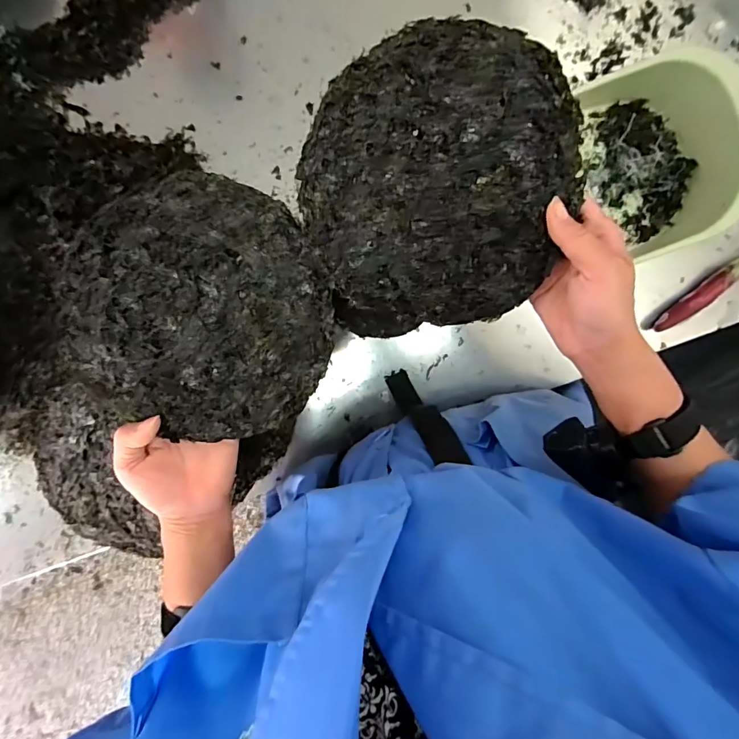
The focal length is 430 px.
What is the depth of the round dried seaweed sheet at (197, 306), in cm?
32.3
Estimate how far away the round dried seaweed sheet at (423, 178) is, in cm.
30.3
